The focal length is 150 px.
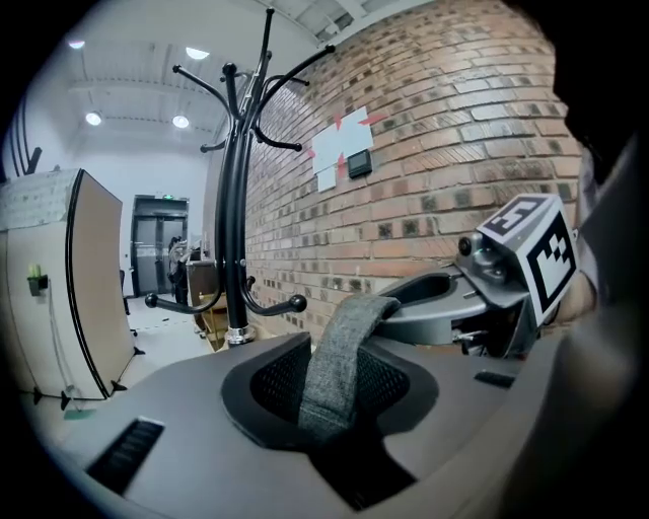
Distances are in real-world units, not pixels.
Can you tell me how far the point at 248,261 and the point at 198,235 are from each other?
4018mm

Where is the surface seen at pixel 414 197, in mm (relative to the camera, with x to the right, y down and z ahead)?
(245, -171, 373)

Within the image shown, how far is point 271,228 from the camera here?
898 mm

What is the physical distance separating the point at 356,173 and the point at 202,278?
202.3 centimetres

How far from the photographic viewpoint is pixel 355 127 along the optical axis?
0.472 m

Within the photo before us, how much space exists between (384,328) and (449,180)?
0.426 m

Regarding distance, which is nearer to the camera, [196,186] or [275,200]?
[275,200]

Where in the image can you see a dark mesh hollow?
(380, 390)

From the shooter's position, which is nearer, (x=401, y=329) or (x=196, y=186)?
(x=401, y=329)

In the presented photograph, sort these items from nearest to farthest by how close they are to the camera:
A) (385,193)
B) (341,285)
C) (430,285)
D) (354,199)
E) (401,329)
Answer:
1. (401,329)
2. (430,285)
3. (385,193)
4. (354,199)
5. (341,285)

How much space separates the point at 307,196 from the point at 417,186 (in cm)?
45.8

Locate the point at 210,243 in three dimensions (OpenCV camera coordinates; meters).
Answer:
(-2.467, -0.315, 2.810)

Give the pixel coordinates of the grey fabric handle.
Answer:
[339, 354]

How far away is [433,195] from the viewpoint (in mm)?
338

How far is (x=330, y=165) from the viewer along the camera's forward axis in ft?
1.850

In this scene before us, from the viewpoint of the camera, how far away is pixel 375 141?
1.404ft

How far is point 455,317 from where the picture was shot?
0.077 meters

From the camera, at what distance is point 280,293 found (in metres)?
0.852

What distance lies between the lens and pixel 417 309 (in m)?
0.100
